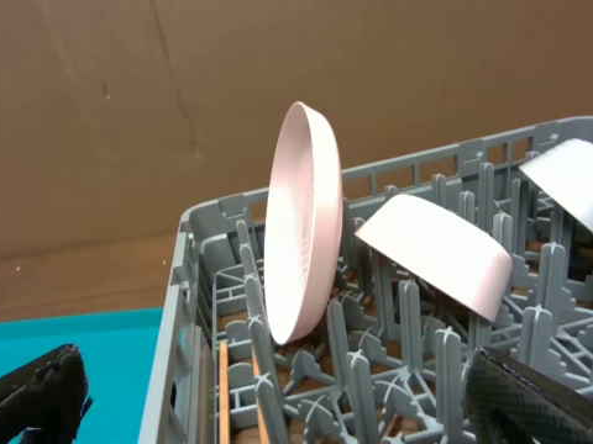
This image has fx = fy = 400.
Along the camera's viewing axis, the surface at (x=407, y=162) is 47 centimeters out.
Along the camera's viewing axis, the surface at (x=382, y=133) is 58 centimeters out.
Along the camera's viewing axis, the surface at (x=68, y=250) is 65 centimeters out.
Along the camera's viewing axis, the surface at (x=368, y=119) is 57 centimeters out.
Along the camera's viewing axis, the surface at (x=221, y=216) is 45 centimeters out.
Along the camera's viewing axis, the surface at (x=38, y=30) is 51 centimeters out.
